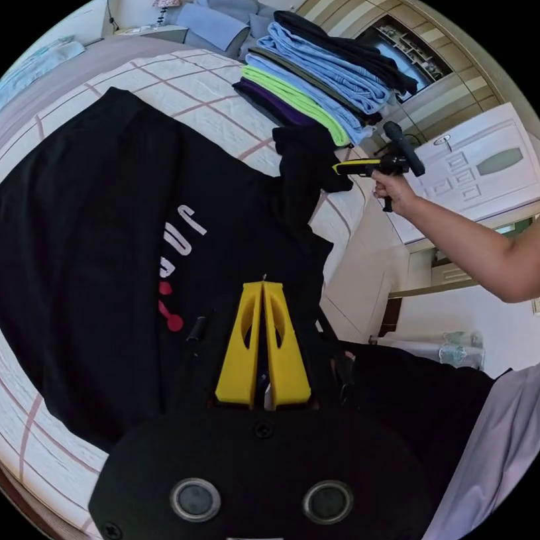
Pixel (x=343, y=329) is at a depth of 1098 millimetres.
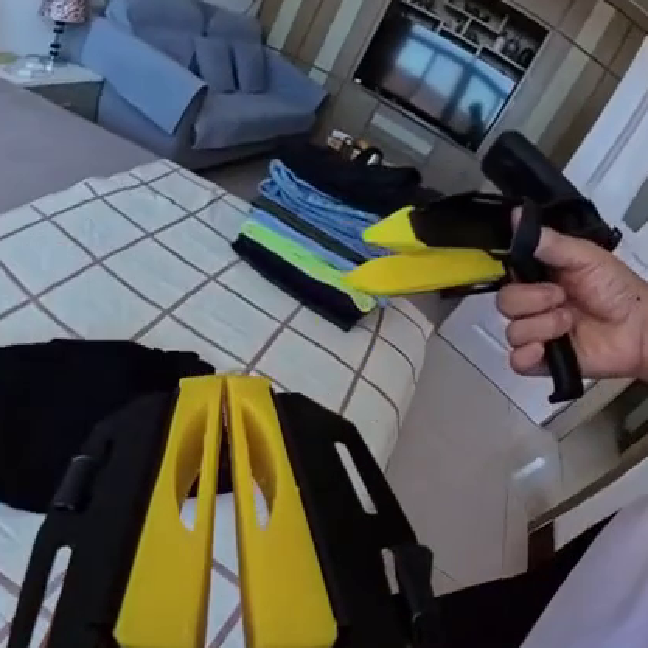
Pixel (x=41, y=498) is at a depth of 394 millimetres.
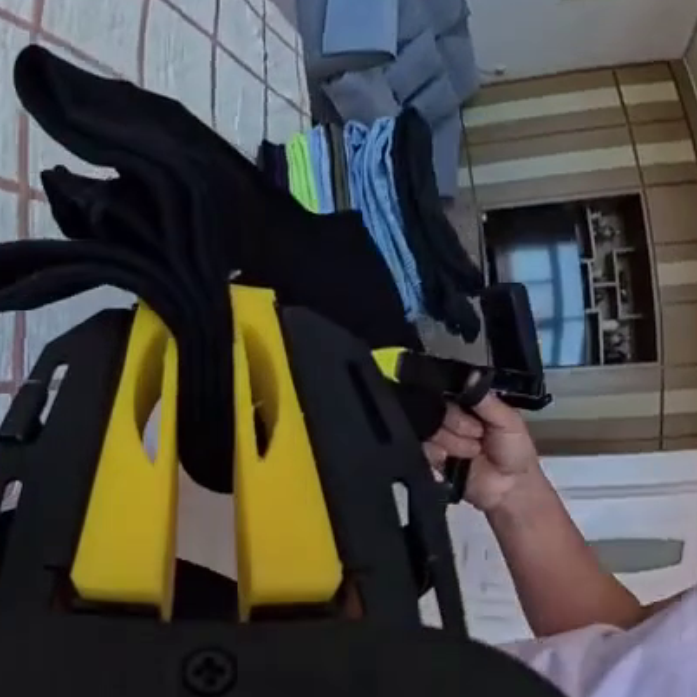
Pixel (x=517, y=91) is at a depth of 3523 millimetres.
